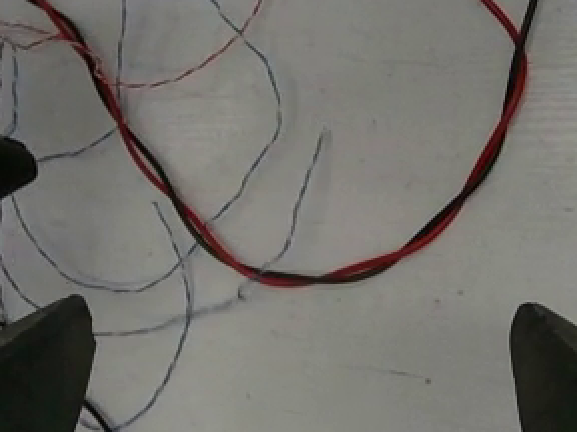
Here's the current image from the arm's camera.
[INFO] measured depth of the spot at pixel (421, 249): 33 centimeters
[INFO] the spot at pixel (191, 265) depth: 39 centimeters
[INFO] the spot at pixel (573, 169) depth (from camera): 30 centimeters
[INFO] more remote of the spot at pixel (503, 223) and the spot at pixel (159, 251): the spot at pixel (159, 251)
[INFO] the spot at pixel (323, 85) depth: 35 centimeters
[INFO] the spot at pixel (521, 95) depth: 31 centimeters
